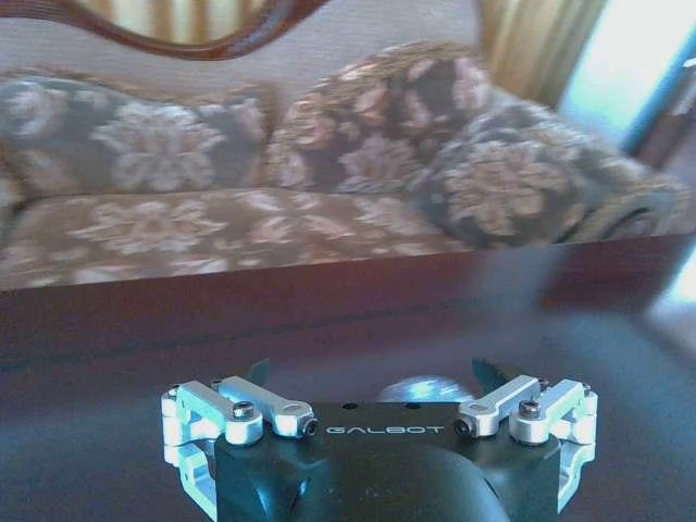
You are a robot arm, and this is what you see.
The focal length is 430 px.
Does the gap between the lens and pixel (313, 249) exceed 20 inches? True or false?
True.

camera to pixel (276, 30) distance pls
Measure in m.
1.337 metres.

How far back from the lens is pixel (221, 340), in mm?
318 millimetres.

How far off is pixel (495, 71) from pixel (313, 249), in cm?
173.5 centimetres.

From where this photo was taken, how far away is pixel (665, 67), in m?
1.691 metres.

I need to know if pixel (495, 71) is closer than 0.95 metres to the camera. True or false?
False.

